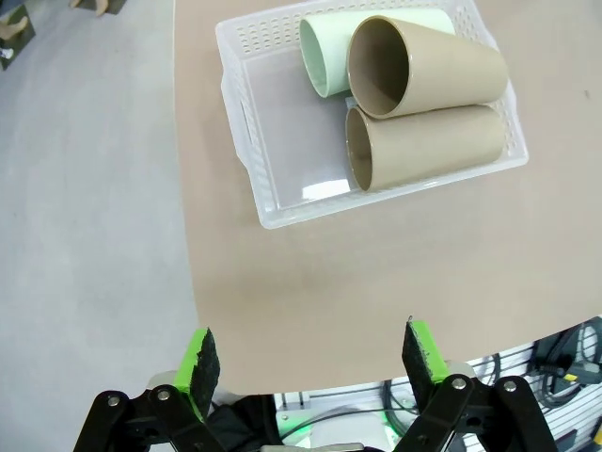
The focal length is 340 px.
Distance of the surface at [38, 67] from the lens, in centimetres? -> 120.4 cm.
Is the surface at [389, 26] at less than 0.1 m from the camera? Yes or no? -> No.
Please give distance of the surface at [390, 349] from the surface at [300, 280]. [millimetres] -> 141 mm.
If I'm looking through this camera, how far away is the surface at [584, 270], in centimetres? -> 37.9 cm.
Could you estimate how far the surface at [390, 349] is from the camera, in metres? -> 0.388 m.
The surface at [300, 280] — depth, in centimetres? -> 38.3 cm.
